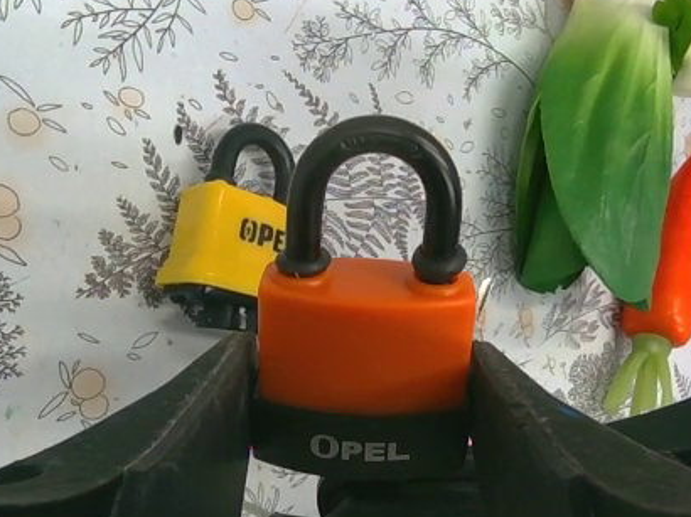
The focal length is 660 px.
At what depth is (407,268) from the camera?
134 mm

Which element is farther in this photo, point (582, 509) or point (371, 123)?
point (371, 123)

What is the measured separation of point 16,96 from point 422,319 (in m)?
0.141

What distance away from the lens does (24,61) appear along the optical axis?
7.60 inches

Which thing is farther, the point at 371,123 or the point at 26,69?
the point at 26,69

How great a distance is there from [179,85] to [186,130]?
1.5 centimetres

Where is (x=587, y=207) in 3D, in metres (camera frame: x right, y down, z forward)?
(0.109, -0.023, 0.294)

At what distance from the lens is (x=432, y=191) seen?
0.390 ft

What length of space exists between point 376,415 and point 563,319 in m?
0.271

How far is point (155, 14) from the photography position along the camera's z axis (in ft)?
0.717

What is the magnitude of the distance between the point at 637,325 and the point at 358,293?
0.325 m

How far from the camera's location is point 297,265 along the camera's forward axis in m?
0.126

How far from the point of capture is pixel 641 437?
0.495ft

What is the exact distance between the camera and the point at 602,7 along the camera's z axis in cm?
33.3

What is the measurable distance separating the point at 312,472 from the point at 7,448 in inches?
4.18

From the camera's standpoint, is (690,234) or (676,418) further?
(690,234)

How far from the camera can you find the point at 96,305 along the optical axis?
205 millimetres

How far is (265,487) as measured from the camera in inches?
9.59

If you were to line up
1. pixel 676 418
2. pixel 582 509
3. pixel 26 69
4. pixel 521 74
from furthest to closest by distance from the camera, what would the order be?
pixel 521 74 → pixel 26 69 → pixel 676 418 → pixel 582 509

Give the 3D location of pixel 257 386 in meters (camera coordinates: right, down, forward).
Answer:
(-0.018, 0.026, 0.135)

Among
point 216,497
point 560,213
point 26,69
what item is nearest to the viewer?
point 216,497

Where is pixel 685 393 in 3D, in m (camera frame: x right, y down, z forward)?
(0.251, 0.100, 0.475)

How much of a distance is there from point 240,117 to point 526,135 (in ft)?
0.497
